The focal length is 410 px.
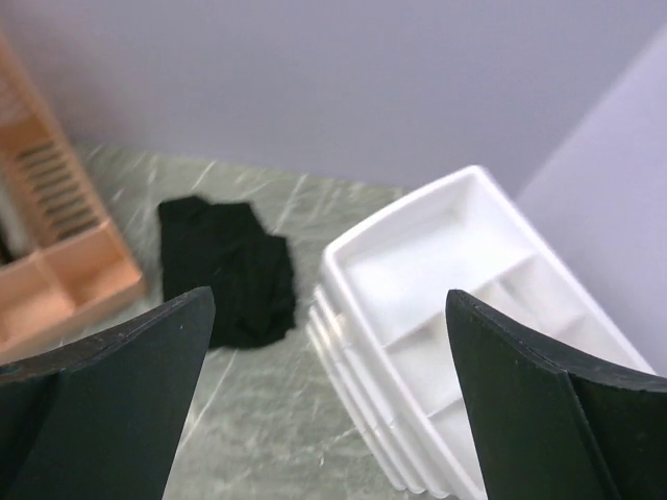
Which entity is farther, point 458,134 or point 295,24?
point 458,134

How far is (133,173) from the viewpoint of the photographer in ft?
2.083

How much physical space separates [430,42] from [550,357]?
467 mm

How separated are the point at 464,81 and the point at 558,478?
20.33 inches

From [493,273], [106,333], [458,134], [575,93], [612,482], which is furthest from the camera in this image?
[458,134]

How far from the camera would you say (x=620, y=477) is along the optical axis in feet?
0.196

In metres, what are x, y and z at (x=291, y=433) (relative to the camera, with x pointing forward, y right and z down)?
(0.498, -0.061, 0.227)

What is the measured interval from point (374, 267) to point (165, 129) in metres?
0.433

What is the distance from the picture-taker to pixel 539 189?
2.096 feet

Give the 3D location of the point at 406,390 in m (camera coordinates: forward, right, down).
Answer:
(0.319, 0.051, 0.111)

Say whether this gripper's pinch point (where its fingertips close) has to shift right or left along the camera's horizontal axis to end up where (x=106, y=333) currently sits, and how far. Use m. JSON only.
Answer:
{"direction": "left", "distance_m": 0.052}

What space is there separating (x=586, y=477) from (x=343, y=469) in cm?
48.0

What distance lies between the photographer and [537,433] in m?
0.079

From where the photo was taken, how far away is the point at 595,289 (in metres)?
0.497

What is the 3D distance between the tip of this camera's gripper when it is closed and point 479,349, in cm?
5.8

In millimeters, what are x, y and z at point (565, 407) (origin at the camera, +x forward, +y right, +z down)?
(69, 38, 27)

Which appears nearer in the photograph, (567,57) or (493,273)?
(493,273)

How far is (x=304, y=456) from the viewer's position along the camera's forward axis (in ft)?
1.601

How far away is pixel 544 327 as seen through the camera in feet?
1.126

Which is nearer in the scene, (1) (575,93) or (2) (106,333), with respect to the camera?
(2) (106,333)

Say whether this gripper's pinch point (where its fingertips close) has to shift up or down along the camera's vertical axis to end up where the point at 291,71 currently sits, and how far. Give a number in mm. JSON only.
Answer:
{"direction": "up", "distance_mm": 242}

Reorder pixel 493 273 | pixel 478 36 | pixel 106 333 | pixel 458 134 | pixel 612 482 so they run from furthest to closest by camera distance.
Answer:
pixel 458 134 → pixel 478 36 → pixel 493 273 → pixel 106 333 → pixel 612 482

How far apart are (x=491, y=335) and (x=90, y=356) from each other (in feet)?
0.302

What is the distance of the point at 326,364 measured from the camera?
21.23 inches

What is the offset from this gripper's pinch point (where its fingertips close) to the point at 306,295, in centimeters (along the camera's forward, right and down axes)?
(43.5, -4.4, 4.9)

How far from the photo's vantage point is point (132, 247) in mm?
578

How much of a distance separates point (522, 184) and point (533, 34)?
0.275m
